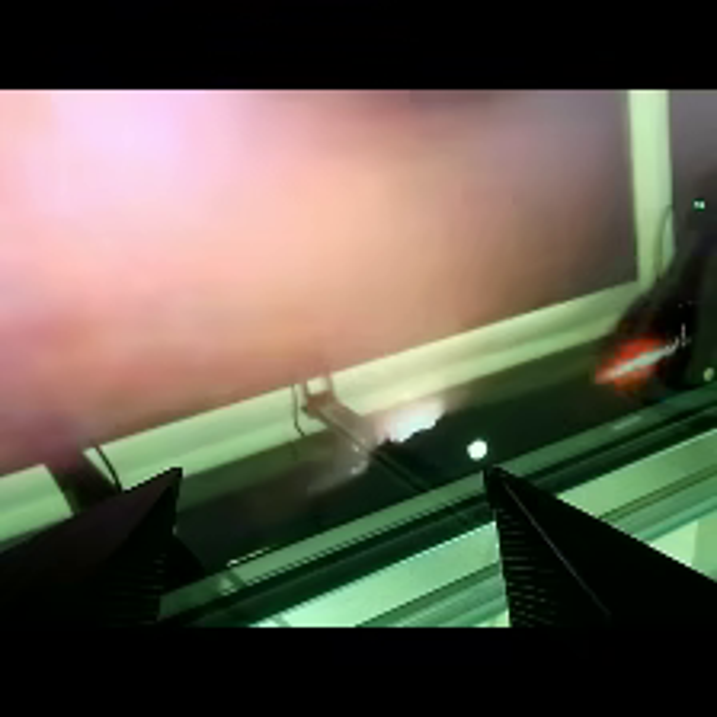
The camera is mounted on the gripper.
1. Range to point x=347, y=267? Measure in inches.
13.0
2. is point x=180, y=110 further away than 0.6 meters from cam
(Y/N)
N
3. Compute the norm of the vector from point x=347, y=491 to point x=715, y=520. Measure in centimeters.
23.7
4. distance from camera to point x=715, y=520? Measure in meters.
0.452
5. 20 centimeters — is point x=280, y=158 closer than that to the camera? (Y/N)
N
